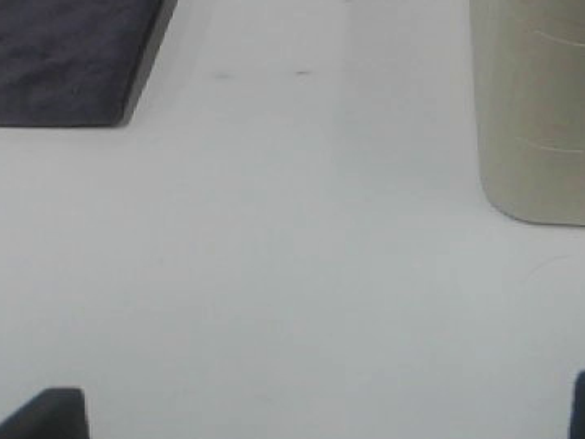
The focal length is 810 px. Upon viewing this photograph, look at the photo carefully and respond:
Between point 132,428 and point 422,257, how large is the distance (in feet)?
0.578

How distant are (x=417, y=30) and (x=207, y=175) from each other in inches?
7.63

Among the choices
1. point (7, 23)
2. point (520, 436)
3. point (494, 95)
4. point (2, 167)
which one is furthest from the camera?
point (7, 23)

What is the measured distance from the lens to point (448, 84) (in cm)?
53.6

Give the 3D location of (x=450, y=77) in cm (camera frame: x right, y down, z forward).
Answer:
(10.5, -9.4, 54.0)

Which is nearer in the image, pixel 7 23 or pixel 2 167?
pixel 2 167

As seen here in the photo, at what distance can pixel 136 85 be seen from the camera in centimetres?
54.9

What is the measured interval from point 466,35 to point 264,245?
0.228m

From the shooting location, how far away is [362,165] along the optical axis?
49.3cm

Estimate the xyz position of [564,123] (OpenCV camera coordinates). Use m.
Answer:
(0.132, -0.047, 0.393)

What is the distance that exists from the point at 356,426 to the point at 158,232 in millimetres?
161

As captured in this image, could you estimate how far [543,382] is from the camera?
0.393 metres

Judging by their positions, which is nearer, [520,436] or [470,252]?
[520,436]

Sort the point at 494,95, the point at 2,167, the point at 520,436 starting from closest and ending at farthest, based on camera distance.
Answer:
the point at 520,436, the point at 494,95, the point at 2,167

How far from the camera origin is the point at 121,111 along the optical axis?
0.525 meters

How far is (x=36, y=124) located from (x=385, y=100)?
0.222 metres

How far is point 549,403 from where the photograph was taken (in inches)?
15.21

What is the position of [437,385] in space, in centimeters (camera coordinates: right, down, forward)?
(7.1, 8.1, 39.5)

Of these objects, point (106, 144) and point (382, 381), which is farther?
point (106, 144)

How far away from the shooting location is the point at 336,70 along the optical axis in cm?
55.0

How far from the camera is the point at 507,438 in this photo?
37.6 cm

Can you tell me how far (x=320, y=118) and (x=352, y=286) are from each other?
13.2 cm

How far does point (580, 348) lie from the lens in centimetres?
40.5
